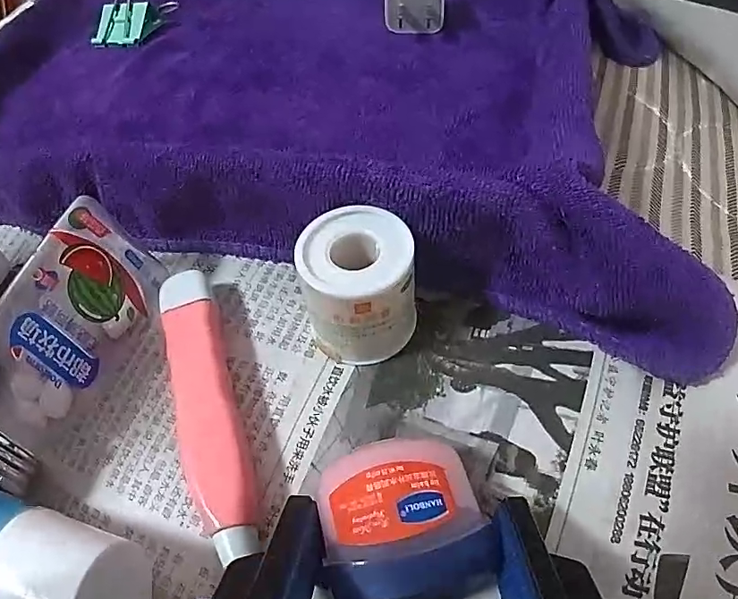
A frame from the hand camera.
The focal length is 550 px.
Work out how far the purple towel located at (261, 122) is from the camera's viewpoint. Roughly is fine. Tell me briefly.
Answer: I'd say 206 millimeters.
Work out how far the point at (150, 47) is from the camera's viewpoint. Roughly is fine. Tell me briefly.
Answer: I'd say 263 millimeters.
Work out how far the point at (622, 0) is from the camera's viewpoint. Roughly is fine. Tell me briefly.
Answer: I'd say 243 millimeters.
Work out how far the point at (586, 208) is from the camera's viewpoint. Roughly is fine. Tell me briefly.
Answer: I'd say 116 millimeters.
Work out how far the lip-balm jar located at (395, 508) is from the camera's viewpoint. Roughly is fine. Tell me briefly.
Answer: I'd say 103 millimeters.
